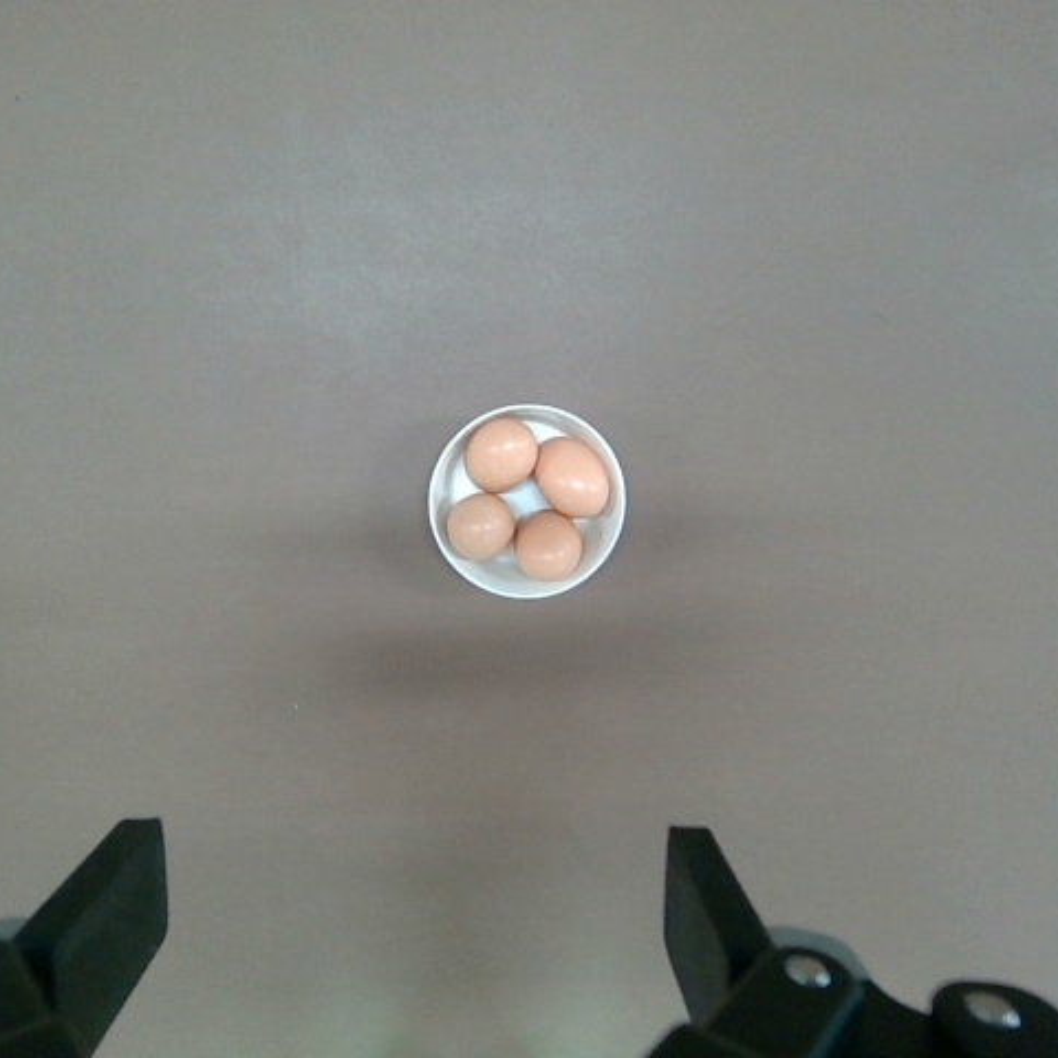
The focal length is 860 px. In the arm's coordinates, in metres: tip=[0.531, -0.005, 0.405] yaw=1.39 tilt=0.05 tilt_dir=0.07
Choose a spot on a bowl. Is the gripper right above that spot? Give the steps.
Bowl: pixel (441, 532)
Going straight down, the gripper lands at: (447, 532)
Error right in the picture ≈ -0.004 m
Error up in the picture ≈ -0.002 m
Picture right, in the arm's axes = (cos(yaw), sin(yaw)) = (cos(1.39), sin(1.39)) = (0.180, 0.984)
Picture up, in the arm's axes = (-sin(yaw), cos(yaw)) = (-0.984, 0.180)
Move = error right * picture right + error up * picture up = -0.004 * (0.180, 0.984) + (-0.002) * (-0.984, 0.180) = (0.001, -0.004) m
New position = tip + move = (0.531, -0.005) + (0.001, -0.004) = (0.532, -0.009) m
Distance to move = sqrt(0.001^2 + (-0.004)^2) = 0.004 m
Lined up (within 0.02 m)? 0.004 < 0.02, so yes
